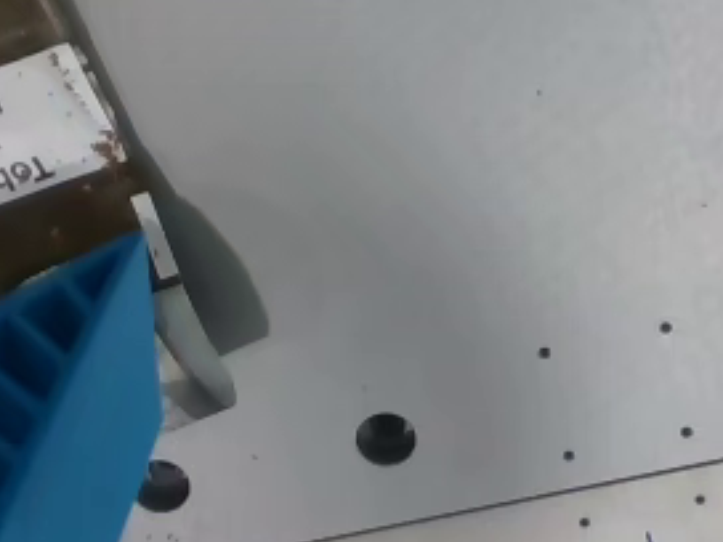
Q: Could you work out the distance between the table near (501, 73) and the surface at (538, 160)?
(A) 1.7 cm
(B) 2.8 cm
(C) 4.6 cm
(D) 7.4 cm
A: B
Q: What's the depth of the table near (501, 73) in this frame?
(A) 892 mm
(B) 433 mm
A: B
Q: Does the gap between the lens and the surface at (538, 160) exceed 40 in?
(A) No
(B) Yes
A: A
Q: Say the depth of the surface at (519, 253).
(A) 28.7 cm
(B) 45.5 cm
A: B
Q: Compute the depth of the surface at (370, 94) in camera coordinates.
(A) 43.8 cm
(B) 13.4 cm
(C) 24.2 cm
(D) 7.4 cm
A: A
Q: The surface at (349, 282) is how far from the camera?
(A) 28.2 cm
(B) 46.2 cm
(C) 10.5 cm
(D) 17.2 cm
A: B
